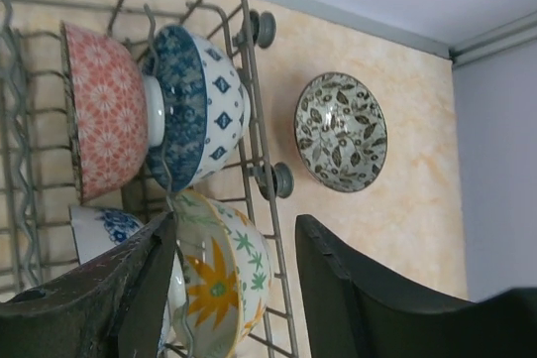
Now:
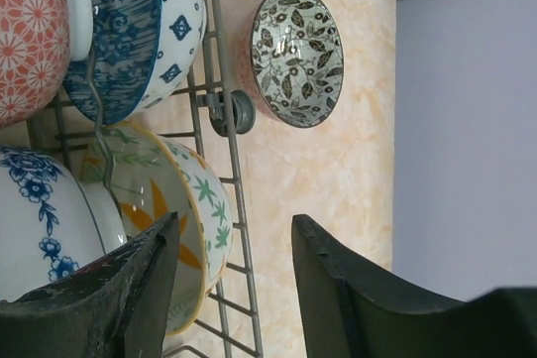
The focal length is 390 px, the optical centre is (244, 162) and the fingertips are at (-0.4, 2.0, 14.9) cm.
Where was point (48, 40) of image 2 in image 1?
[132, 135]
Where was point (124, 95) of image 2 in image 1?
[190, 169]
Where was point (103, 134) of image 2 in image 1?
[171, 199]
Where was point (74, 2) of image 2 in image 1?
[152, 108]
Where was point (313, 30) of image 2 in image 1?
[357, 106]
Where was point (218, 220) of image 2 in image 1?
[254, 267]
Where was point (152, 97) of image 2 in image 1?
[205, 171]
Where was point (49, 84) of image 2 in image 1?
[132, 164]
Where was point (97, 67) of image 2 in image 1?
[172, 149]
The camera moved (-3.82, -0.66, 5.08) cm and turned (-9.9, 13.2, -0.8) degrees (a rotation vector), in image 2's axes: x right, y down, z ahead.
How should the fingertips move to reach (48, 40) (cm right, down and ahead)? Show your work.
Same point in image 1: (132, 135)
Lens distortion: small, but there's too little parallax to triangulate reliably
Depth: about 15.3 cm
Right of the camera: about -7.8 cm
Down from the camera: about -4.9 cm
From the fingertips = (right, down, depth) - fingertips = (-7.8, -4.9, 15.3) - (-0.4, 2.0, 14.9) = (-7.4, -6.9, 0.4) cm
Would closing now pinch that exact spot? no
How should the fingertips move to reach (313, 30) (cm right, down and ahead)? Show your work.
Same point in image 1: (357, 106)
Lens distortion: small
With the camera's turn undone = (357, 106) rotated by (9.9, -13.2, 0.8) degrees = (268, 39)
Disparity in x = 268 - 313 = -45 px
Pixels from centre = 268 - 244 = 24 px
Depth = (focal length * move right - pixels from centre * move ahead) / disparity = (390 * (-3.82) - 24 * 5.08) / (-45) = (-1489.8 - 121.92) / (-45) = -1611.72 / (-45) = 35.8 cm
Right of the camera = (x - centre x) * depth / focal length = (313 - 244) * 35.8 / 390 = 6.3 cm
Down from the camera = (y - centre y) * depth / focal length = (30 - 162) * 35.8 / 390 = -12.1 cm
From the fingertips = (right, down, depth) - fingertips = (6.3, -12.1, 35.8) - (-0.4, 2.0, 14.9) = (6.7, -14.1, 20.9) cm
Would closing now pinch that exact spot? no
